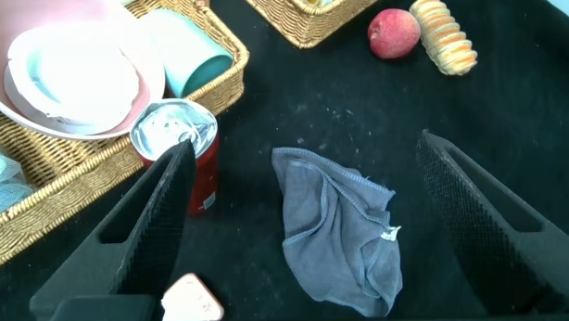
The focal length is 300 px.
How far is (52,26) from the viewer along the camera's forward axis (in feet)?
0.90

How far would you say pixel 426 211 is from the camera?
385 millimetres

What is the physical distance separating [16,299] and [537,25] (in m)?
0.88

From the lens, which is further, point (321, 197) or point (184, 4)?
point (184, 4)

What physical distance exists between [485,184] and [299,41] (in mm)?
389

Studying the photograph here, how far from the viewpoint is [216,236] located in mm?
323

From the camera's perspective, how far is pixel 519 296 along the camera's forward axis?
7.3cm

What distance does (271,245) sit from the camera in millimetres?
332

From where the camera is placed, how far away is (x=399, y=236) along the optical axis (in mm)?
365

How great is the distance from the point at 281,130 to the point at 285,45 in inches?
5.53

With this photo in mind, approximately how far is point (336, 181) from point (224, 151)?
13.7 centimetres

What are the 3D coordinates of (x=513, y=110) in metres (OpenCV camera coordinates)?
(0.368, -0.080, 0.478)

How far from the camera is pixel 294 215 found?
1.069 ft

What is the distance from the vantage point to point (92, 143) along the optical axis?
0.33 metres

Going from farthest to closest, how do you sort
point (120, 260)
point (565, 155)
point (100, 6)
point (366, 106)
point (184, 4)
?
point (565, 155) → point (366, 106) → point (184, 4) → point (100, 6) → point (120, 260)

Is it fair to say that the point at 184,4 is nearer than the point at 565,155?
Yes

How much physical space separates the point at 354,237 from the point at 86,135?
0.897ft

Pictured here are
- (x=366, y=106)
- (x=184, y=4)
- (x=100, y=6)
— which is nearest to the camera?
(x=100, y=6)

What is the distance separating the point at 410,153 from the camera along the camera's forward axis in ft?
1.35

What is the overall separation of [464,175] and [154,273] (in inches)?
3.76

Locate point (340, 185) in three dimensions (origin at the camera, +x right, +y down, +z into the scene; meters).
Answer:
(0.062, 0.027, 0.332)

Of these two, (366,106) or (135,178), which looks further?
(366,106)

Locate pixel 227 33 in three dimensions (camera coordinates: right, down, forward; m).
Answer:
(-0.066, -0.146, 0.342)
